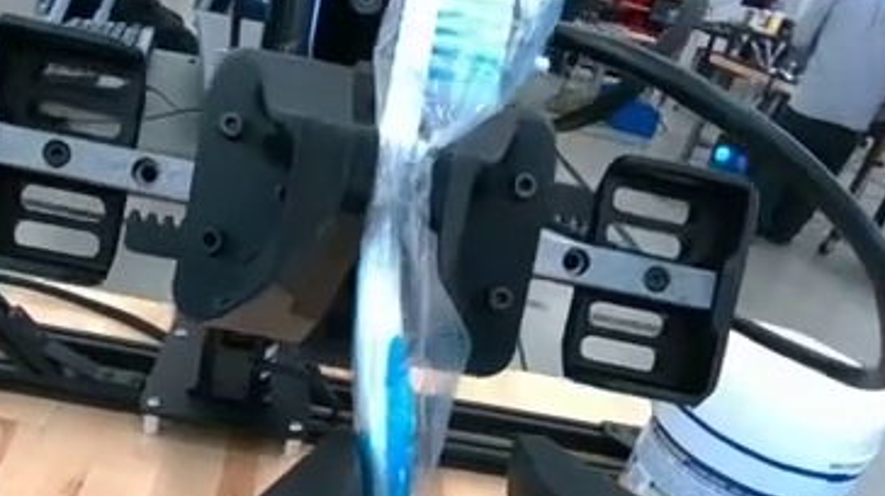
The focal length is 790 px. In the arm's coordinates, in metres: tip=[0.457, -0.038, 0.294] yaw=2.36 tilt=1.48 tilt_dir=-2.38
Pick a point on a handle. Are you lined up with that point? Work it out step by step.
Handle: pixel (380, 438)
Spot straight below the gripper: (436, 464)
Offset right in the picture ≈ -0.009 m
Offset up in the picture ≈ -0.004 m
Picture right, in the arm's axes = (cos(yaw), sin(yaw)) = (cos(2.36), sin(2.36)) = (-0.710, 0.704)
Picture up, in the arm's axes = (-sin(yaw), cos(yaw)) = (-0.704, -0.710)
Move = offset right × picture right + offset up × picture up = -0.009 × (-0.710, 0.704) + (-0.004) × (-0.704, -0.710) = (0.009, -0.003) m
Target = tip + move = (0.457, -0.038) + (0.009, -0.003) = (0.466, -0.041) m
Distance to move = √(0.009² + (-0.003)²) = 0.009 m
Lined up (within 0.02 m)? 0.009 < 0.02, so yes
